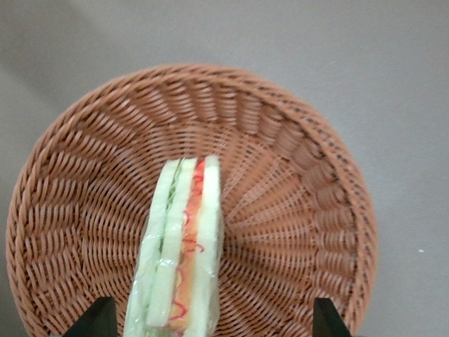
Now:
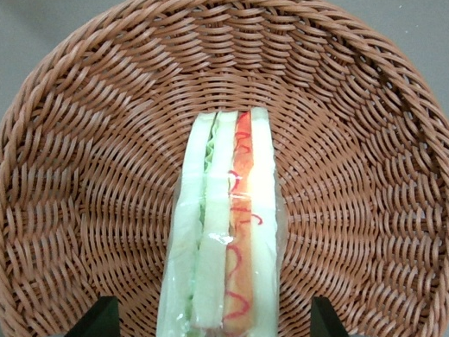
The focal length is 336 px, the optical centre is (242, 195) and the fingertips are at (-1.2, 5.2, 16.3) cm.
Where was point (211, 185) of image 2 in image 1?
[169, 222]
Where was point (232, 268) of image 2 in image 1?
[178, 285]
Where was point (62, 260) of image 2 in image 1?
[68, 274]
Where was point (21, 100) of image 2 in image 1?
[32, 160]
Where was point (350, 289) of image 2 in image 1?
[295, 294]
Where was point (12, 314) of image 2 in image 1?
[31, 317]
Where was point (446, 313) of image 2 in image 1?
[360, 312]
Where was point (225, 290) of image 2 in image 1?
[172, 300]
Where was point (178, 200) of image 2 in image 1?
[145, 233]
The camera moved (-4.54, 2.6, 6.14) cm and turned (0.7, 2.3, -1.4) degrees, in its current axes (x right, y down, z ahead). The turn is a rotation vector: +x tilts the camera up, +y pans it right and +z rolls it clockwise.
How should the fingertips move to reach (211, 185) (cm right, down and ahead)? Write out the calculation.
Match in image 1: (169, 222)
Lens distortion: small
Without the rotation = (169, 222) rotated by (-0.7, -2.3, 1.4) degrees = (154, 224)
Disparity in x = 154 - 211 = -57 px
Pixels from centre = 154 - 242 = -88 px
Depth = (focal length · move right - pixels from centre · move ahead) / disparity = (336 · (-4.54) - (-88) · 6.14) / (-57) = (-1525.44 - (-540.32)) / (-57) = -985.12 / (-57) = 17.3 cm
Right of the camera = (x - centre x) · depth / focal length = (211 - 242) · 17.3 / 336 = -1.6 cm
Down from the camera = (y - centre y) · depth / focal length = (185 - 195) · 17.3 / 336 = -0.5 cm
Offset = (right, down, depth) - fingertips = (-1.6, -0.5, 17.3) - (-1.2, 5.2, 16.3) = (-0.4, -5.7, 1.0) cm
Between the fingers? no
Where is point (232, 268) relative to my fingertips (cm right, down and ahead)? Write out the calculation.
Match in image 1: (178, 285)
Lens distortion: small
Without the rotation = (178, 285) rotated by (-0.7, -2.3, 1.4) degrees = (161, 288)
Disparity in x = 161 - 232 = -71 px
Pixels from centre = 161 - 242 = -81 px
Depth = (focal length · move right - pixels from centre · move ahead) / disparity = (336 · (-4.54) - (-81) · 6.14) / (-71) = (-1525.44 - (-497.34)) / (-71) = -1028.1 / (-71) = 14.5 cm
Right of the camera = (x - centre x) · depth / focal length = (232 - 242) · 14.5 / 336 = -0.4 cm
Down from the camera = (y - centre y) · depth / focal length = (268 - 195) · 14.5 / 336 = 3.2 cm
Offset = (right, down, depth) - fingertips = (-0.4, 3.2, 14.5) - (-1.2, 5.2, 16.3) = (0.8, -2.0, -1.8) cm
Between the fingers? no
